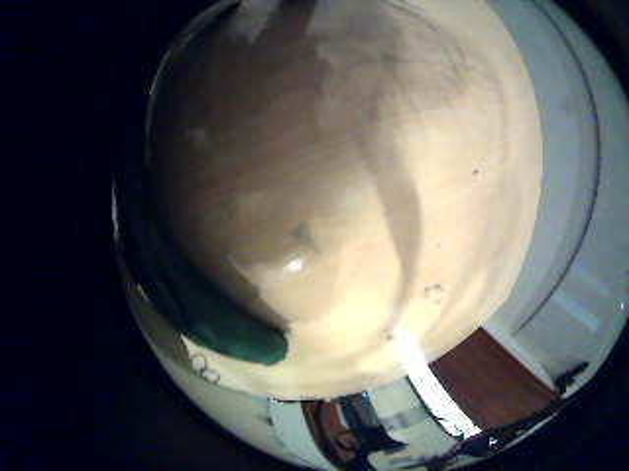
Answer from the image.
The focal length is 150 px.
A string stretched from the spot at pixel column 462, row 140 to the spot at pixel column 458, row 313 would measure 15.3 cm.
A string stretched from the spot at pixel column 341, row 189 to the spot at pixel column 451, row 226 would measure 6.0 cm.
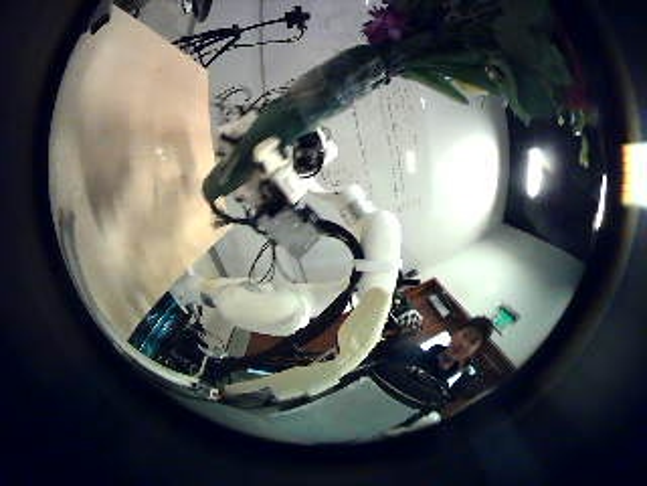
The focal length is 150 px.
A string stretched from the spot at pixel column 265, row 86 to the spot at pixel column 255, row 130 would measure 96.2 cm.
A string stretched from the spot at pixel column 310, row 31 to the spot at pixel column 201, row 140 would measure 103.0 cm.
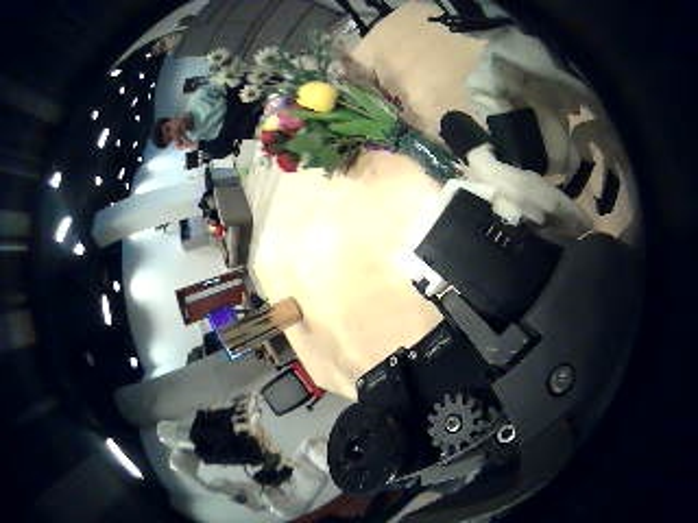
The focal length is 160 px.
A string stretched from the spot at pixel column 376, row 273 to the spot at pixel column 343, row 260 would measure 8.4 cm.
A string stretched from the spot at pixel column 358, row 162 to the spot at pixel column 424, row 134 would measure 12.1 cm.
